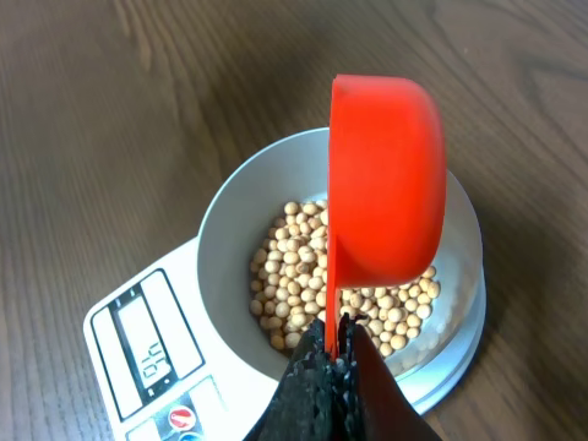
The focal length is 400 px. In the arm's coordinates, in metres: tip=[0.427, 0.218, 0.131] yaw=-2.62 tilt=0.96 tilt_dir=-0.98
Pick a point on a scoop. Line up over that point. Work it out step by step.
Scoop: pixel (388, 184)
Spot straight below the gripper: (348, 411)
Gap right in the image ≈ 0.017 m
Gap up in the image ≈ 0.038 m
Image right, in the arm's axes = (cos(yaw), sin(yaw)) = (cos(-2.62), sin(-2.62)) = (-0.867, -0.498)
Image up, in the arm's axes = (-sin(yaw), cos(yaw)) = (0.498, -0.867)
Move = gap right * image right + gap up * image up = 0.017 * (-0.867, -0.498) + 0.038 * (0.498, -0.867) = (0.004, -0.041) m
Goal = tip + move = (0.427, 0.218) + (0.004, -0.041) = (0.431, 0.177) m
Length of the move = sqrt(0.004^2 + (-0.041)^2) = 0.041 m
Lined up before the move (within 0.02 m)? 0.041 >= 0.02, so no
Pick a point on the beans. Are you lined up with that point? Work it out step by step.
Beans: pixel (297, 288)
Spot straight below the gripper: (348, 411)
Gap right in the image ≈ -0.022 m
Gap up in the image ≈ 0.051 m
Image right, in the arm's axes = (cos(yaw), sin(yaw)) = (cos(-2.62), sin(-2.62)) = (-0.867, -0.498)
Image up, in the arm's axes = (-sin(yaw), cos(yaw)) = (0.498, -0.867)
Move = gap right * image right + gap up * image up = -0.022 * (-0.867, -0.498) + 0.051 * (0.498, -0.867) = (0.044, -0.033) m
Goal = tip + move = (0.427, 0.218) + (0.044, -0.033) = (0.471, 0.185) m
Length of the move = sqrt(0.044^2 + (-0.033)^2) = 0.055 m
Lined up (within 0.02 m)? 0.055 >= 0.02, so no
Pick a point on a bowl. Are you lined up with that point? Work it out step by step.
Bowl: pixel (223, 239)
Spot straight below the gripper: (348, 411)
Gap right in the image ≈ -0.054 m
Gap up in the image ≈ 0.068 m
Image right, in the arm's axes = (cos(yaw), sin(yaw)) = (cos(-2.62), sin(-2.62)) = (-0.867, -0.498)
Image up, in the arm's axes = (-sin(yaw), cos(yaw)) = (0.498, -0.867)
Move = gap right * image right + gap up * image up = -0.054 * (-0.867, -0.498) + 0.068 * (0.498, -0.867) = (0.081, -0.032) m
Goal = tip + move = (0.427, 0.218) + (0.081, -0.032) = (0.508, 0.186) m
Length of the move = sqrt(0.081^2 + (-0.032)^2) = 0.087 m
Lined up (within 0.02 m)? 0.087 >= 0.02, so no
